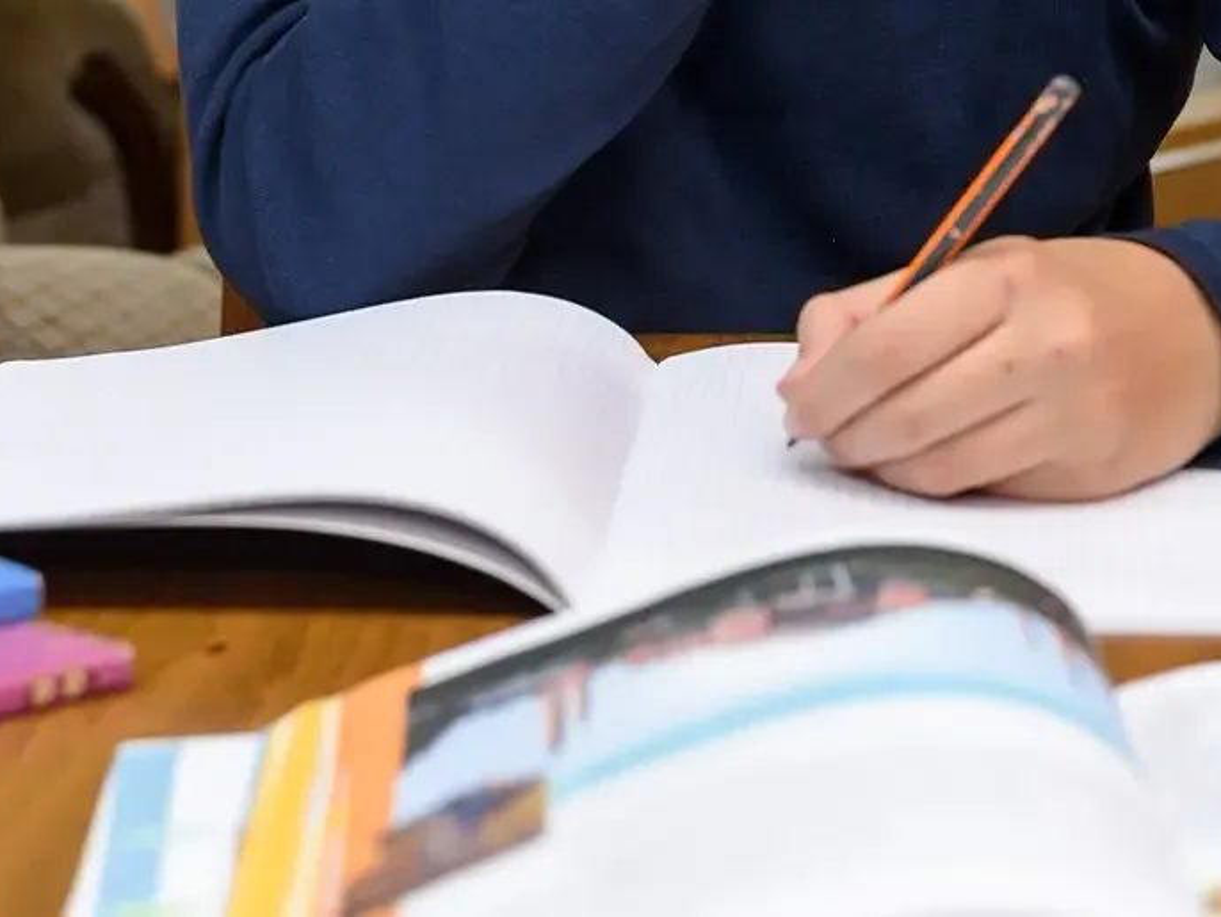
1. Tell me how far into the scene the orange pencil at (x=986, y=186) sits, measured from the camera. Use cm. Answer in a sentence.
In camera coordinates, the orange pencil at (x=986, y=186) has a depth of 125 centimetres.
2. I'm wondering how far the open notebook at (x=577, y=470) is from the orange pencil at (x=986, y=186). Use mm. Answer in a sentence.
Going straight from the orange pencil at (x=986, y=186) to the open notebook at (x=577, y=470) covers 130 millimetres.
